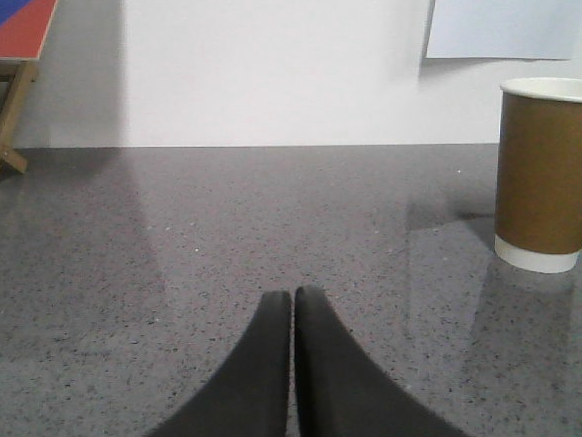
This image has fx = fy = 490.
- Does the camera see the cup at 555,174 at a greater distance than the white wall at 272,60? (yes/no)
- no
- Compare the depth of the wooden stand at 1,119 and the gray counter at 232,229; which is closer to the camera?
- the gray counter
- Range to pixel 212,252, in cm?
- approximately 36.9 centimetres
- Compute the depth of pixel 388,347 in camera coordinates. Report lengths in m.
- approximately 0.274 metres
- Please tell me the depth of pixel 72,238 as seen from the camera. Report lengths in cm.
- approximately 39.2 centimetres
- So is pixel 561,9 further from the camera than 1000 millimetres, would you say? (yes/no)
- no
